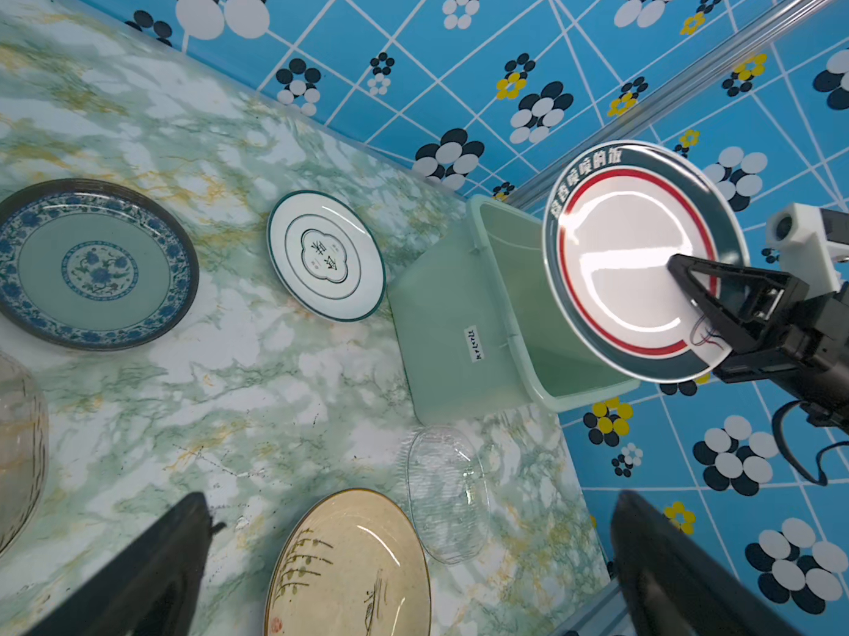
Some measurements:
> Pick the blue-patterned plate near (88, 268) as your reference: is the plastic bin near (491, 347) to the left or to the right in the frame?
A: left
B: right
B
> Would advancing the gripper 200 millimetres along its pointing direction leave the fingertips short of the point level with the plastic bin near (491, 347)?
A: Yes
B: No
A
